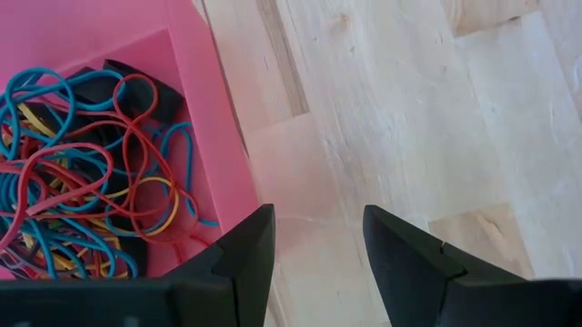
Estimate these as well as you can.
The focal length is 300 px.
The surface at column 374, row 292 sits 16.7 cm from the camera.
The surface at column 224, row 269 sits 6.1 cm from the camera.
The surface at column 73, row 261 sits 16.3 cm from the camera.
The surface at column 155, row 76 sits 19.0 cm from the camera.
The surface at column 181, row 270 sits 6.1 cm from the camera.
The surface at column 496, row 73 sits 15.6 cm from the camera.
